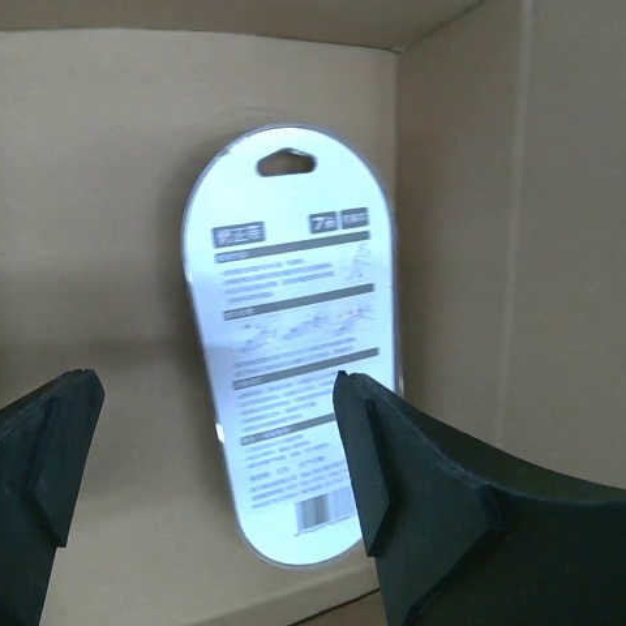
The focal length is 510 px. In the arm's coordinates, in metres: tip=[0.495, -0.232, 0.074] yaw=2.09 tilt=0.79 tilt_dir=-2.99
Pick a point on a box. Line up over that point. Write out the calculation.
Box: pixel (18, 146)
Spot straight below the gripper: (173, 349)
Error right in the image ≈ -0.052 m
Error up in the image ≈ 0.072 m
Image right, in the arm's axes = (cos(yaw), sin(yaw)) = (cos(2.09), sin(2.09)) = (-0.496, 0.868)
Image up, in the arm's axes = (-sin(yaw), cos(yaw)) = (-0.868, -0.496)
Move = error right × image right + error up × image up = -0.052 × (-0.496, 0.868) + 0.072 × (-0.868, -0.496) = (-0.037, -0.081) m
Target = tip + move = (0.495, -0.232) + (-0.037, -0.081) = (0.458, -0.313) m
Length of the move = √((-0.037)² + (-0.081)²) = 0.089 m
Lined up before the move (within 0.02 m)? 0.089 ≥ 0.02, so no
